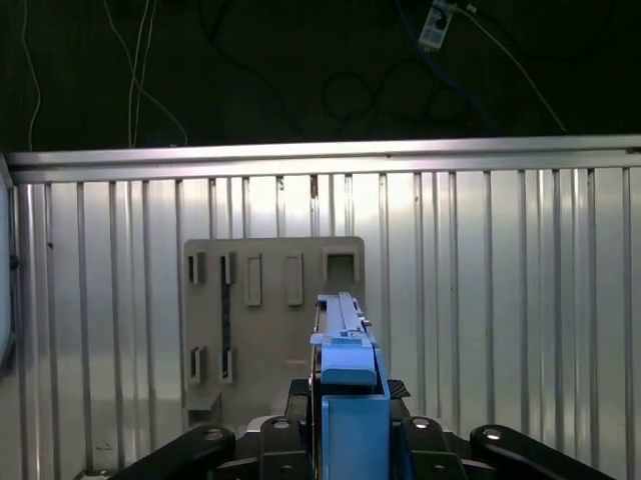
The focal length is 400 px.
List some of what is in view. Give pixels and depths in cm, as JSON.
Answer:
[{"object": "slatted table", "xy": [502, 299], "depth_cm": 45.6}]

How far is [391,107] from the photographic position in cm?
127.5

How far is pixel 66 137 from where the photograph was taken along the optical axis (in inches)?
52.20

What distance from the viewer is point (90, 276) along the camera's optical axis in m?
0.47

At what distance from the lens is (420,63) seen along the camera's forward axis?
1270 millimetres

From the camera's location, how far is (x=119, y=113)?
1.32m

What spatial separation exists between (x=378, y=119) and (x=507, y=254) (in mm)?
921

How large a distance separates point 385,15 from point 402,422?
1.42m

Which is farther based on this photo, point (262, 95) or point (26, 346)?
point (262, 95)

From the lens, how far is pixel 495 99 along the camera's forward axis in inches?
49.85

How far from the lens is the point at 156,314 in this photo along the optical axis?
0.47 metres

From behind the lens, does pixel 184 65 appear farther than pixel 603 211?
Yes

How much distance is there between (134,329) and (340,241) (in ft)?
0.87

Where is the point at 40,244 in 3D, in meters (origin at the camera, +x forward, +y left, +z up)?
(0.470, 0.333, 0.002)

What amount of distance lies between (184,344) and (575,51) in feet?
4.82

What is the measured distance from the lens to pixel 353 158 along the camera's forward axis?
46.1 centimetres

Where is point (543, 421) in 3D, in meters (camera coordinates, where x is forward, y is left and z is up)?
(0.456, -0.261, -0.204)
